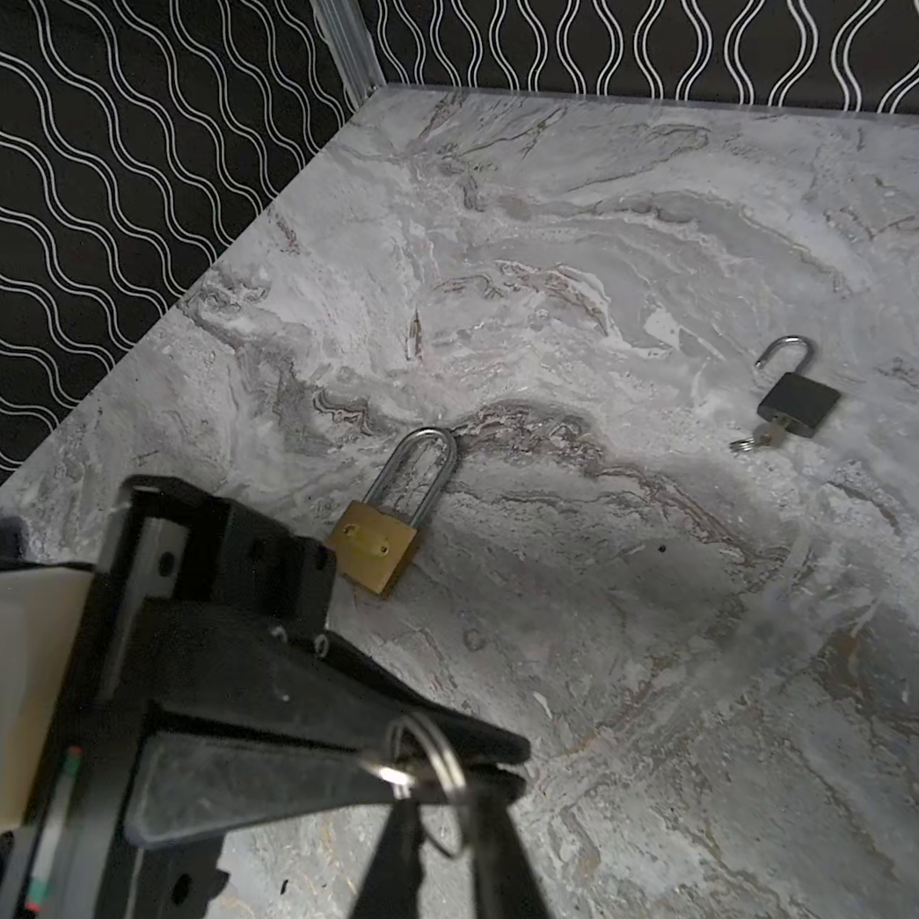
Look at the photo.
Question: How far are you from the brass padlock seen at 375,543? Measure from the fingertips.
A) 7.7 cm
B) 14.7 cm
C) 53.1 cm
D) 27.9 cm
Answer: D

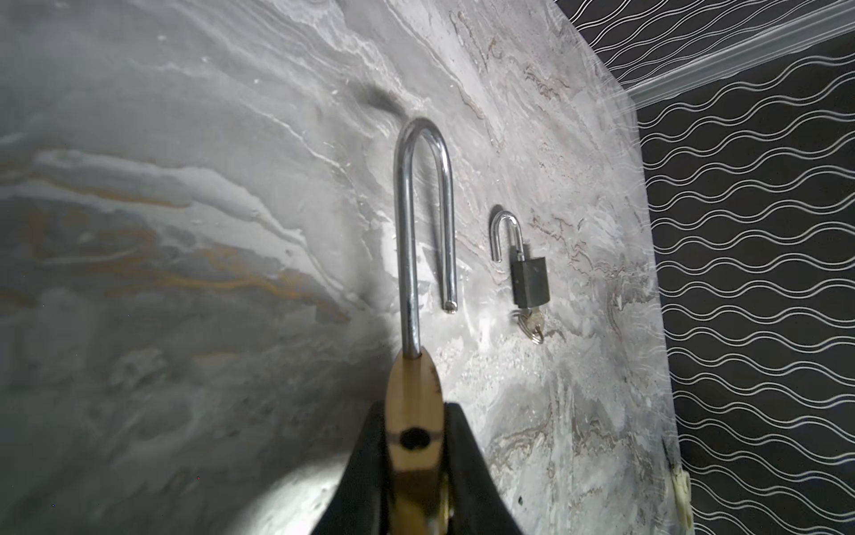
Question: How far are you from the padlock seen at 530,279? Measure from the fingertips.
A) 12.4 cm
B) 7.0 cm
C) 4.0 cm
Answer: A

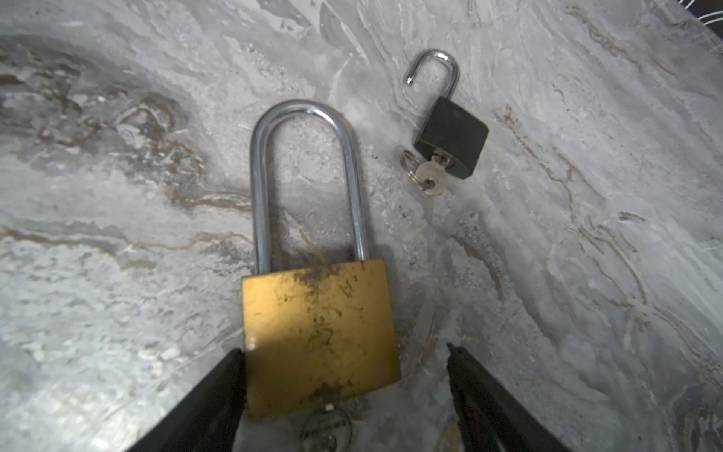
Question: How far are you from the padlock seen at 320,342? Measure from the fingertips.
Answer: 1.3 cm

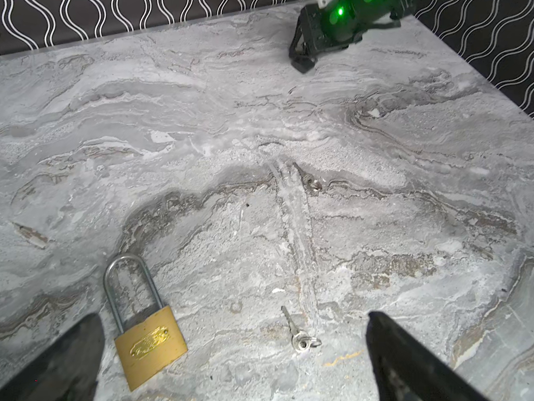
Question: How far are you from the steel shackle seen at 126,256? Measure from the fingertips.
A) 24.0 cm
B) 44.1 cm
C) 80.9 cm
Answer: A

